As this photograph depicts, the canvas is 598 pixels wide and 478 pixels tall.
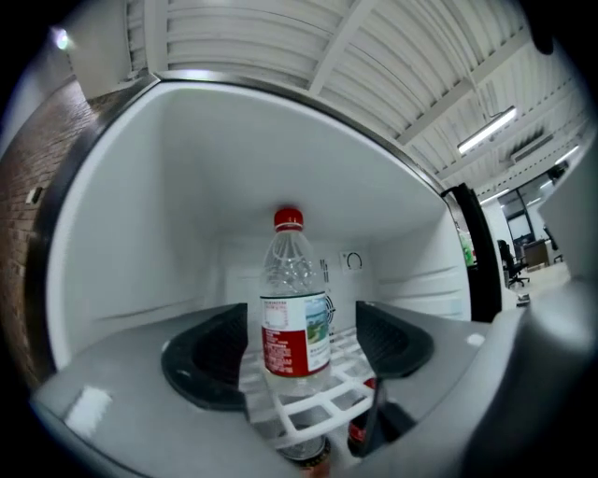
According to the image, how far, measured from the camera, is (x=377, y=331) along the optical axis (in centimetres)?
6.1

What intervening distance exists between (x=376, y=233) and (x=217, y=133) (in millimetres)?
261

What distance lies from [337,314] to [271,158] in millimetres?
272

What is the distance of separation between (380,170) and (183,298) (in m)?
0.177

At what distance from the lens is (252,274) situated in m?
0.205

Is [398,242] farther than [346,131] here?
Yes

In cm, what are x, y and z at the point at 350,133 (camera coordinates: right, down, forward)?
(2.7, -5.7, 6.8)

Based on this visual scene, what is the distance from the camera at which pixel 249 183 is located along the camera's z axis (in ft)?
0.313

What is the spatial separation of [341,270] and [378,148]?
24.2 centimetres

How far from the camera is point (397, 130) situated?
1513 mm

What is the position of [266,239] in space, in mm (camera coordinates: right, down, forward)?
(-54, 7, 210)

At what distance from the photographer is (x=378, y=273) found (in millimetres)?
308

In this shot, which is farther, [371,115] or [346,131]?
[371,115]

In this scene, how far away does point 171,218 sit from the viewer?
66 millimetres

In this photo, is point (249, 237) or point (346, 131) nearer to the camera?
point (346, 131)

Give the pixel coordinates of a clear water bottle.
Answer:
[291, 307]

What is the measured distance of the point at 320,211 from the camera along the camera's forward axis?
0.149 m

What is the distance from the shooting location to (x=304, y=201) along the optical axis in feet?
0.414
